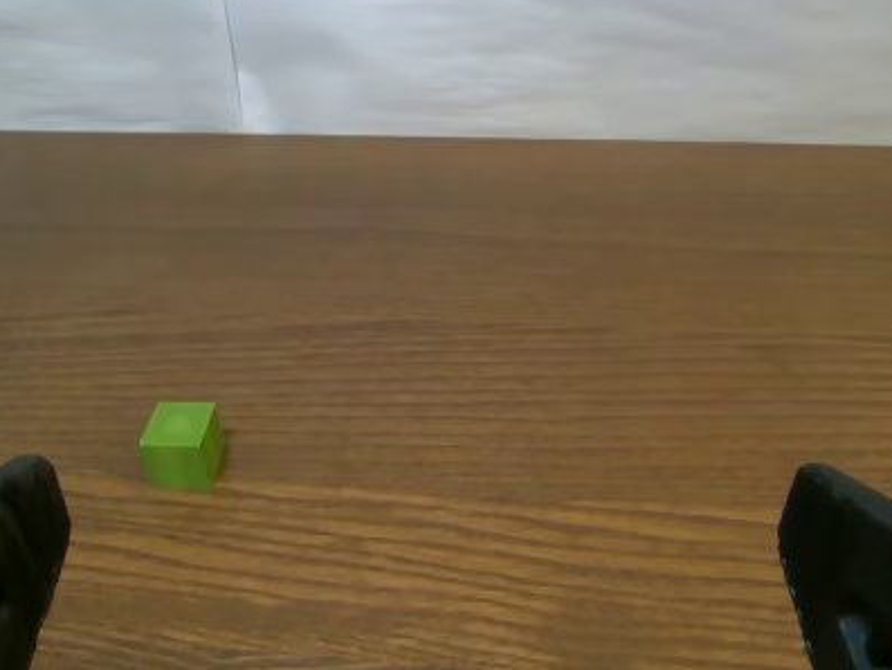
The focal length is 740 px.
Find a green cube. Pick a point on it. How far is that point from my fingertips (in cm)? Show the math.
Where the fingertips would meet: at (421, 501), depth ≈ 9.9 cm
Green cube: at (180, 444), depth ≈ 30.6 cm
Ahead = object depth − fingertip depth = 30.6 − 9.9 = 20.7 cm
Right of the fingertips ≈ -9.9 cm
Down from the fingertips ≈ 4.0 cm
Distance = √(ahead² + right² + down²) = √(20.7² + (-9.9)² + 4.0²) = 23.3 cm
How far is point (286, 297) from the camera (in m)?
0.440
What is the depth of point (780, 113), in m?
0.598
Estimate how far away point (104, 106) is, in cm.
66.5
